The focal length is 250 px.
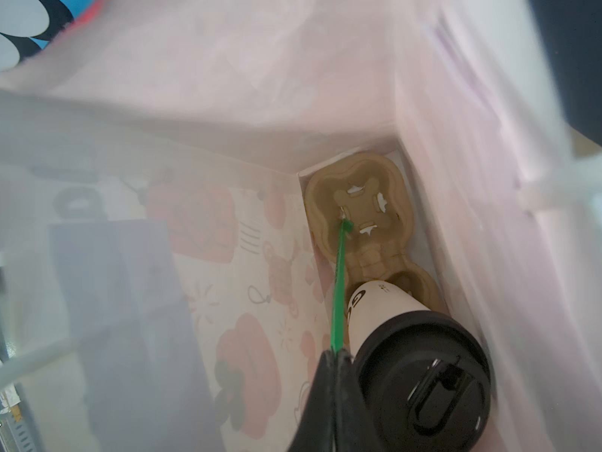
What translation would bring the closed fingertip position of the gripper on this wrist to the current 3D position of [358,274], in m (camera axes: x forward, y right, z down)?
(0.163, 0.051, -0.002)

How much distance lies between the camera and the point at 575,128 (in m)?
0.192

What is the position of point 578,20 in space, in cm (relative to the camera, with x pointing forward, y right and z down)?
(18.7, 23.5, -16.3)

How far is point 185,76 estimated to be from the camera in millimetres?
78

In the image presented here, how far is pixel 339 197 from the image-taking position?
0.257 metres

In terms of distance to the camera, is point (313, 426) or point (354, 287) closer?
point (313, 426)

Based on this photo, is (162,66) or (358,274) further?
(358,274)

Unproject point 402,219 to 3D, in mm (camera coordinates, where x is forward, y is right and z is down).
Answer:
(242, 103, -7)

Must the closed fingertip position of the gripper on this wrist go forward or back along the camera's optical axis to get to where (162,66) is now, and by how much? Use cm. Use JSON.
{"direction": "back", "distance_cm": 2.1}

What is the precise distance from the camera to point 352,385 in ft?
0.225

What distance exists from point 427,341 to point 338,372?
85 millimetres

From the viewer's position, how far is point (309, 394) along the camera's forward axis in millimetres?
66

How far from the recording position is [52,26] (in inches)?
16.59

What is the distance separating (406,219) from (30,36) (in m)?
0.602

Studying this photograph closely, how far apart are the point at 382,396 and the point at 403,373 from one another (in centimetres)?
1.6

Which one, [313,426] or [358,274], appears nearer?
[313,426]

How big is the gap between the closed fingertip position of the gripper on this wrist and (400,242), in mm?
180

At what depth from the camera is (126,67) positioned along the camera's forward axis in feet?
0.238

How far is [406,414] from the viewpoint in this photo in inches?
5.24

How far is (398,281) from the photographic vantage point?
0.248m

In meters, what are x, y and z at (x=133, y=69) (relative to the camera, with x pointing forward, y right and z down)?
(0.073, -0.045, -0.040)

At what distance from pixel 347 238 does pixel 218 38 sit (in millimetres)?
217

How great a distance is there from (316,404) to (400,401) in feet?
0.323
